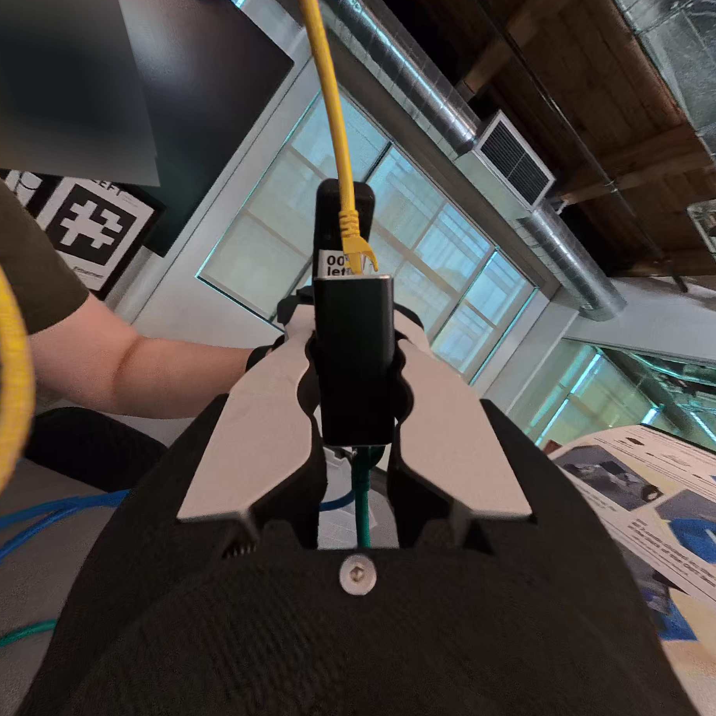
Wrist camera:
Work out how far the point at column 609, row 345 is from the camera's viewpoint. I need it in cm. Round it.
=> It's about 293 centimetres away.
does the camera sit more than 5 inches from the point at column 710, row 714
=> Yes.
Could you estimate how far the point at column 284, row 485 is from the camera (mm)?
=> I'd say 69 millimetres.
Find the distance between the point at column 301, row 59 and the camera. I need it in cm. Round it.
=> 237 centimetres from the camera.
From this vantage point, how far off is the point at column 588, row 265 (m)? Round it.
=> It's 2.76 metres away.
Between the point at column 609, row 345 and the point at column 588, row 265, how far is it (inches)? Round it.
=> Best guess: 31 inches.
